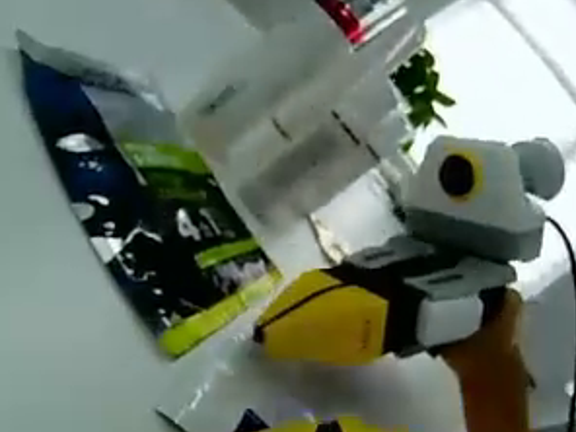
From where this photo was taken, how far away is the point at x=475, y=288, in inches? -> It's roughly 6.9 in from the lens.
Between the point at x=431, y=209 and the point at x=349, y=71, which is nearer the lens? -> That's the point at x=431, y=209.
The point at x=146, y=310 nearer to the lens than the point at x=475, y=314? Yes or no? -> Yes.
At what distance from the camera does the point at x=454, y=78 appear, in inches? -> I'd estimate 87.4 in.
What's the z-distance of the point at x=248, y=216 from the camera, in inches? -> Its depth is about 10.2 in.
